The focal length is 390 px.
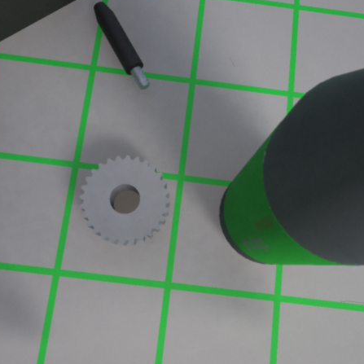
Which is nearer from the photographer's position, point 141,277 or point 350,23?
point 141,277

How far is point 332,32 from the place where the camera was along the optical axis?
0.21 meters

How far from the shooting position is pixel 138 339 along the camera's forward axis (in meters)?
0.17

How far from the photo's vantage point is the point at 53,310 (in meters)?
0.17

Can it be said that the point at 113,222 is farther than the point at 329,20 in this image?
No

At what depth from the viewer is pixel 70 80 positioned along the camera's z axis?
0.19m

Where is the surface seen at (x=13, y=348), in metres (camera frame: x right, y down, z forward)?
(-0.072, 0.071, 0.168)

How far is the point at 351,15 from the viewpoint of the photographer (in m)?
0.21

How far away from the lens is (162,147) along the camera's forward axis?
0.621 feet

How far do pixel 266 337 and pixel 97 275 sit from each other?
8.0cm

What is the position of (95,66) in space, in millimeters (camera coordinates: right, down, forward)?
(-43, -58, 196)

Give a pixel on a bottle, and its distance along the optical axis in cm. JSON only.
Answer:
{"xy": [351, 169], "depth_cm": 6.9}

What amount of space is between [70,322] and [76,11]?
15.2cm

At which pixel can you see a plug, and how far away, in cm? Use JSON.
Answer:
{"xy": [121, 44], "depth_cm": 18.9}

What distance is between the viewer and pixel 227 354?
6.75 inches

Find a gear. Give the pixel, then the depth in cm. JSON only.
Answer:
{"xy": [114, 185], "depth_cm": 17.0}

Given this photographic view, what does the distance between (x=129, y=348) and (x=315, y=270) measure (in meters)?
0.09

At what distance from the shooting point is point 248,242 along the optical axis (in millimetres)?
144

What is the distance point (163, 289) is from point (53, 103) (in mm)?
103
